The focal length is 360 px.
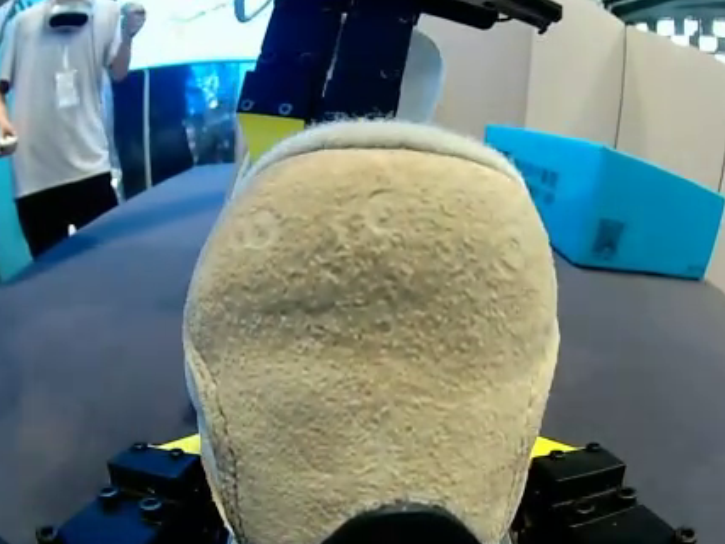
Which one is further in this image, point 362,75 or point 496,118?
point 496,118

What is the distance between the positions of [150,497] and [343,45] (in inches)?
4.99

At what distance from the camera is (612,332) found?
233 millimetres

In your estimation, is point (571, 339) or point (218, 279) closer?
point (218, 279)

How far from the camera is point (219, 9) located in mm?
1330

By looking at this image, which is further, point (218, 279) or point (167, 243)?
point (167, 243)

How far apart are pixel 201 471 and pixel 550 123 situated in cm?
204.6

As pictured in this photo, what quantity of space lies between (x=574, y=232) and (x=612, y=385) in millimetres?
234

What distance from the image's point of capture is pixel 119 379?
15.9 centimetres

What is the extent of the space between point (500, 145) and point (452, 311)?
1.965ft

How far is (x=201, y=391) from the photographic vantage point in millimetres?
60

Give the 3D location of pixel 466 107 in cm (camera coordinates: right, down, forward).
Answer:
(53.1, -86.1, 167.4)

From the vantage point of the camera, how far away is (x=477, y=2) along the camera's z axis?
8.8 centimetres

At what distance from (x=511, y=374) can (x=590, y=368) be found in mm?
185

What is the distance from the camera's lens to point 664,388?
169 mm

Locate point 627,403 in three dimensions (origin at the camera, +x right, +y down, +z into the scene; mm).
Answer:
(159, 76, 160)

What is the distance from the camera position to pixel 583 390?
0.17 meters

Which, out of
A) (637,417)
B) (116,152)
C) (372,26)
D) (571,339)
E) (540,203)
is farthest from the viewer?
(116,152)

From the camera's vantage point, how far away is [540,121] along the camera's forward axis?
1595 mm

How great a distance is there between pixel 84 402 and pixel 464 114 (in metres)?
1.91

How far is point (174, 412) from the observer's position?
145 millimetres

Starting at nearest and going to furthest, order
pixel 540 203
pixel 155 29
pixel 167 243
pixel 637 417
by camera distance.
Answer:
1. pixel 637 417
2. pixel 167 243
3. pixel 540 203
4. pixel 155 29

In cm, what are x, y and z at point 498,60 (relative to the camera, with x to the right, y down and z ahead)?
(69.0, -110.8, 152.4)
